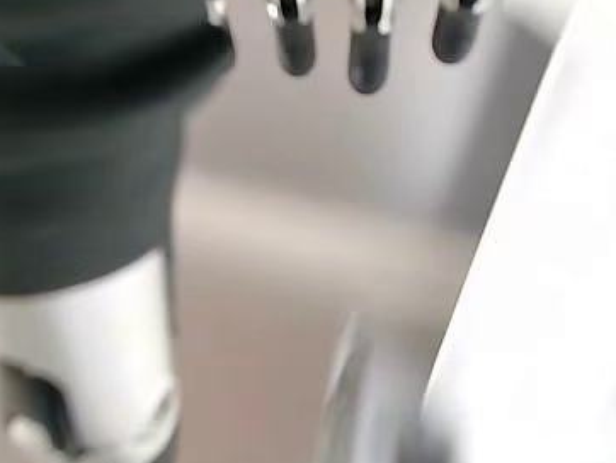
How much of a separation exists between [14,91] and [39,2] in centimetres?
1.1

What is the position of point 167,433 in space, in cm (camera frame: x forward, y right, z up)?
(10.2, -2.6, -3.8)

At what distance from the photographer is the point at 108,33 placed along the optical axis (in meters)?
0.061

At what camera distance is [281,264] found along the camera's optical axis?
0.603 metres

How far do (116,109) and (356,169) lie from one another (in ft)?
1.700

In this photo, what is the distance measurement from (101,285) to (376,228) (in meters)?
0.525

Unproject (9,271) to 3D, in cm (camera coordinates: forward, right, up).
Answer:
(7.2, -4.0, -0.5)

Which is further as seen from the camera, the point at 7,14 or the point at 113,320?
the point at 113,320

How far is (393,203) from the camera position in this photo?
58.3 centimetres

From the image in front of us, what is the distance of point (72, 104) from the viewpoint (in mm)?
62

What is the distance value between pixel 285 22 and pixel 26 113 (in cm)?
14.9

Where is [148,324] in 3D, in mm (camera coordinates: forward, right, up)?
(88, -26, -15)

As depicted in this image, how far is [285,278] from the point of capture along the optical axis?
604 millimetres

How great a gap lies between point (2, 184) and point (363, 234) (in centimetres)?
53.8

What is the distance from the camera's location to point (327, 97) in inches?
21.58

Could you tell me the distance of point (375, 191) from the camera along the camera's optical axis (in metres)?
0.580

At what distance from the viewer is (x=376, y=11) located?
0.194m

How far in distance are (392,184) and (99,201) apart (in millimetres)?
521

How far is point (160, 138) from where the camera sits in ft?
0.235
